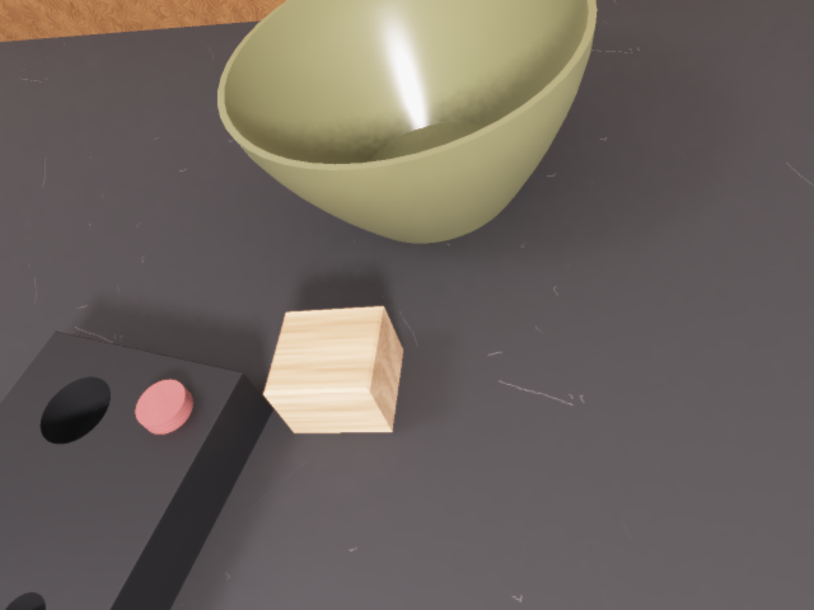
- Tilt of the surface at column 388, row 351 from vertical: 0°
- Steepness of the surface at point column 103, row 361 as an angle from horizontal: 0°
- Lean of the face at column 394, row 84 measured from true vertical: 30°
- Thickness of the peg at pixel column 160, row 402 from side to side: 0.8 inches
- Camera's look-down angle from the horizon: 50°
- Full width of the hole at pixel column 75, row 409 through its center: 1.2 inches
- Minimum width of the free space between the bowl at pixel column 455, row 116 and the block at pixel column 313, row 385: 1.5 inches
